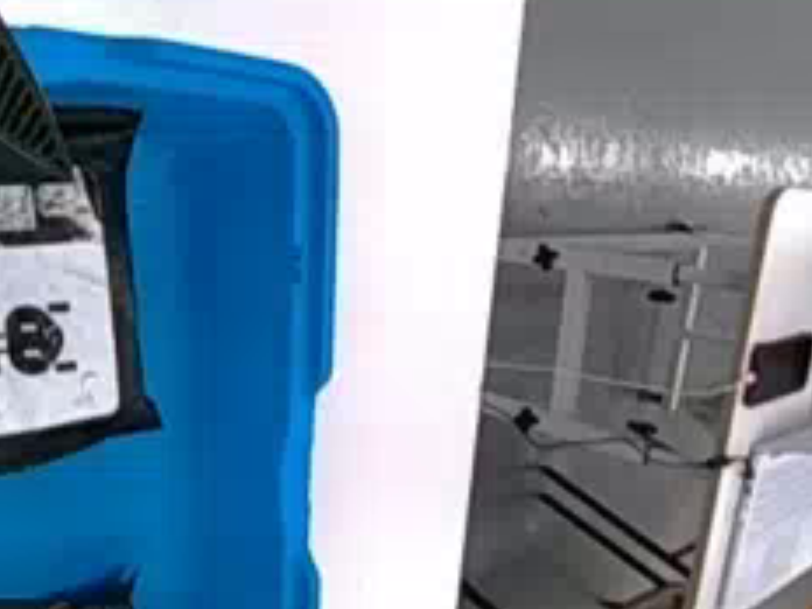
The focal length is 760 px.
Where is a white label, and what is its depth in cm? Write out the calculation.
Pixel: (26, 327)
Edge pixels: (15, 245), (35, 429)
Size in pixels = sqrt((35 - 15)**2 + (429 - 245)**2) = 185 px
Physical size ~ 6.6 cm
Depth = focal length * physical size / size in pixels = 760 * 6.6 / 185 = 27.1 cm
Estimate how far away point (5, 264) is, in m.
0.255
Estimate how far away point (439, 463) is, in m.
0.484
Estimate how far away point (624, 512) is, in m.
2.323
